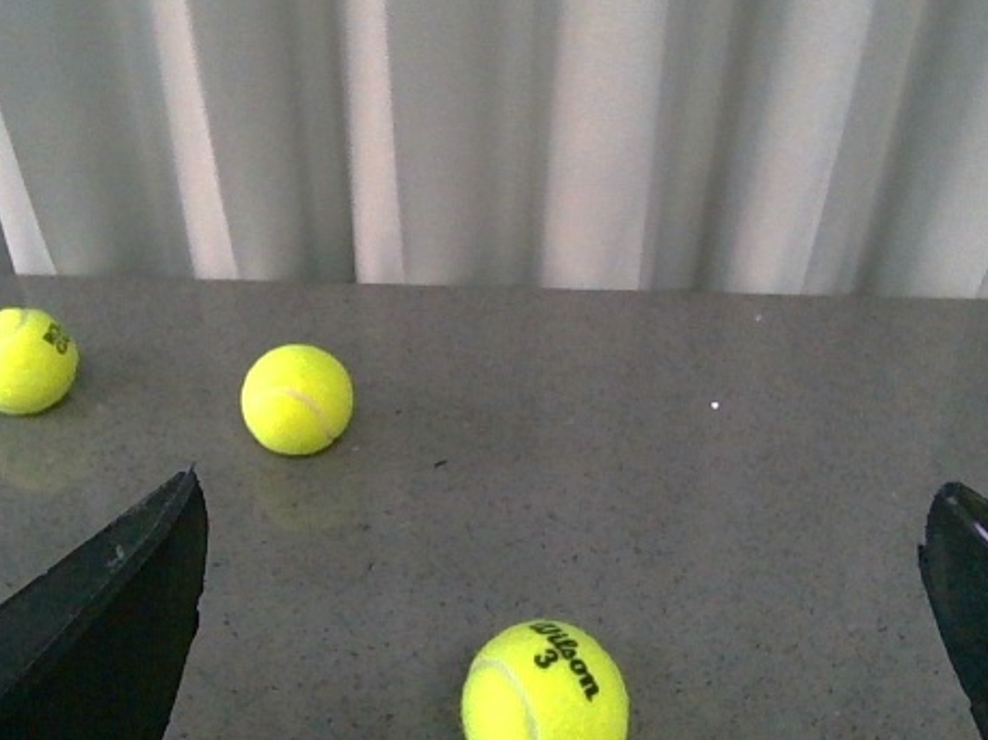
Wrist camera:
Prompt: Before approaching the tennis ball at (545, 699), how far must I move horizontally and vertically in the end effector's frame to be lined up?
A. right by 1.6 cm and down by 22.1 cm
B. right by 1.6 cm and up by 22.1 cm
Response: A

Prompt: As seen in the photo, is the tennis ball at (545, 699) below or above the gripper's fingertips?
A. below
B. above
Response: A

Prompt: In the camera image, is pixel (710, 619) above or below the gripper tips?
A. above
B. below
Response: B

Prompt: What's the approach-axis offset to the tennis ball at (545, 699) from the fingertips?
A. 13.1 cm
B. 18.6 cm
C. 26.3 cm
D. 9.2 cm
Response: A

